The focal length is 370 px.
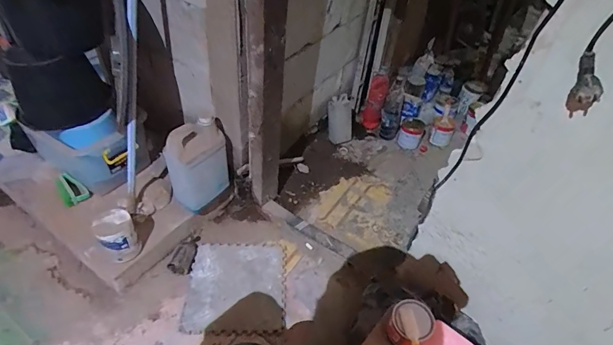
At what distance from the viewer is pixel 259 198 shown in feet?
4.41

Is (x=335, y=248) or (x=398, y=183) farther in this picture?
(x=398, y=183)

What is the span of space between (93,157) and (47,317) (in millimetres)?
477

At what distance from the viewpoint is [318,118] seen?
161.3 cm

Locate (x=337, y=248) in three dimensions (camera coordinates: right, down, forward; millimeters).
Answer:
(107, 259, 1265)

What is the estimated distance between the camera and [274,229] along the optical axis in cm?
131.3

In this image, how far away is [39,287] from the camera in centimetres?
110.9

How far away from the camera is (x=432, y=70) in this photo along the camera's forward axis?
187.4cm

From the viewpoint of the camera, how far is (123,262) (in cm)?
108.0

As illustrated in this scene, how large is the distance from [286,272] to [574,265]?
78.5 centimetres

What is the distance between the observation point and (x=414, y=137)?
168.0 cm

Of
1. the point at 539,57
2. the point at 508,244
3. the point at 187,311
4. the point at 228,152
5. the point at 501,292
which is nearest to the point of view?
the point at 539,57

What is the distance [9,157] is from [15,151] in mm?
46

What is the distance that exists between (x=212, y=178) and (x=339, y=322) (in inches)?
23.86

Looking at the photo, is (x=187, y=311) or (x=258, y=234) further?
(x=258, y=234)

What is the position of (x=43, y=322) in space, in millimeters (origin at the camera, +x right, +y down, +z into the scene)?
(-749, 426, 1054)

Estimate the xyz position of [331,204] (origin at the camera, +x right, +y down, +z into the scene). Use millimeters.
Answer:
(96, 123, 1433)

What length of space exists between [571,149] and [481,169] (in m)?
0.16

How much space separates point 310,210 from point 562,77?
3.159 ft

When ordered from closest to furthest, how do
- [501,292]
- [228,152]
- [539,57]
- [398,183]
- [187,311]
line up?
[539,57], [501,292], [187,311], [228,152], [398,183]

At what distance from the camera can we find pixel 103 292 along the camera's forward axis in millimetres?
1124

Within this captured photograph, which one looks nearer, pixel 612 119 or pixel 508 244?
pixel 612 119

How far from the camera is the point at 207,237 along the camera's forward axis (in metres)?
1.29
